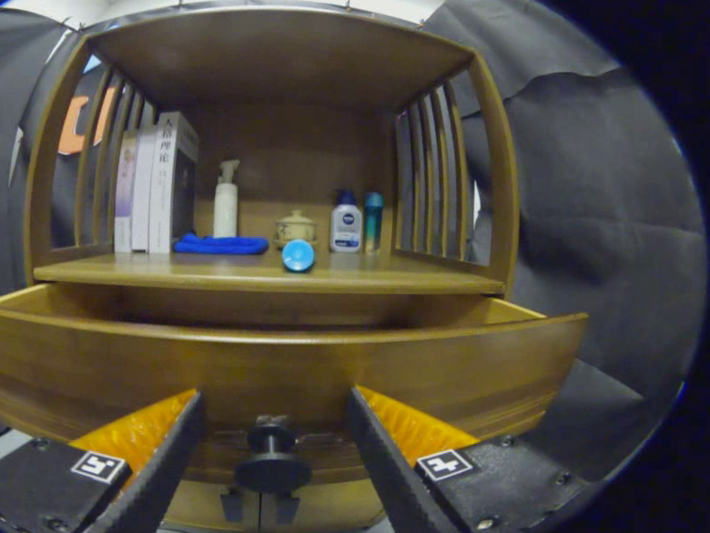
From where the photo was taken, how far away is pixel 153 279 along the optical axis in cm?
20.6

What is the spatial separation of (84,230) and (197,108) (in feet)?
1.288

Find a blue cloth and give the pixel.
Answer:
[220,244]

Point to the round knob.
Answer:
[271,465]

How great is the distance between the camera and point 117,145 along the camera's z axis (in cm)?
30.8

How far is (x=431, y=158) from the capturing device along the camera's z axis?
49.6cm

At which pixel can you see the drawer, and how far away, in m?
(269, 372), 0.135 m

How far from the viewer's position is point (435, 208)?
0.514 m

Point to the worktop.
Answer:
(269, 274)

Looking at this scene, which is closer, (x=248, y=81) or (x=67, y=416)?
(x=67, y=416)

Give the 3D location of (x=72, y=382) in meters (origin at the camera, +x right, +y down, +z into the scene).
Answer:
(-0.164, 0.082, 0.099)

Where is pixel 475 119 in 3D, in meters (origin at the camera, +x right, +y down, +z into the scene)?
(0.508, -0.625, 0.912)

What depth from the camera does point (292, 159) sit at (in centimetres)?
55.7

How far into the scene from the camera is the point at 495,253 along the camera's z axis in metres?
0.337

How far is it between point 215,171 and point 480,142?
0.914 meters

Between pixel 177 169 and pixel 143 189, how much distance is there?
0.067 metres

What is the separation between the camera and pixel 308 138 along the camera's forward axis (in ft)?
1.840

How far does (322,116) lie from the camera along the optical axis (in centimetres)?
56.3

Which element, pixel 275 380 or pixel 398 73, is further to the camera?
pixel 398 73

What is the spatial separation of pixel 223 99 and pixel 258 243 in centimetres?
37.5

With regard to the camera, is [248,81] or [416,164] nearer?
[248,81]
